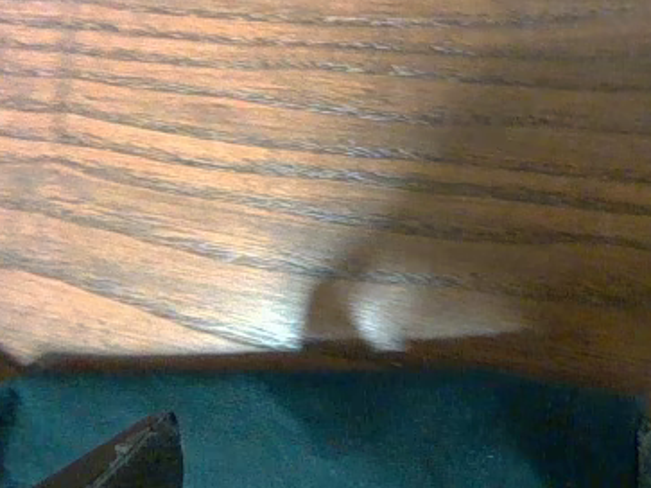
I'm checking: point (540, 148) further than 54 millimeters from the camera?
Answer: Yep
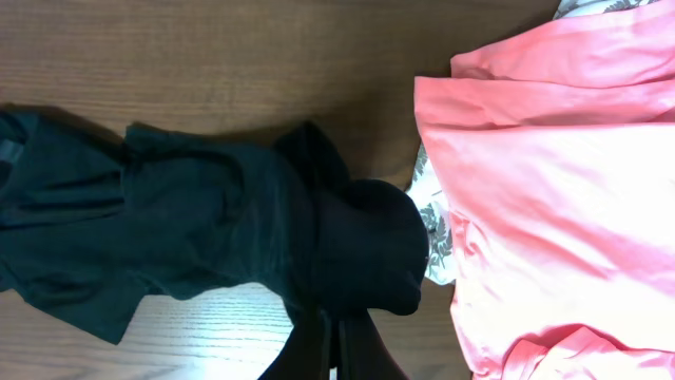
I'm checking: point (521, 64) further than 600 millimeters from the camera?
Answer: Nope
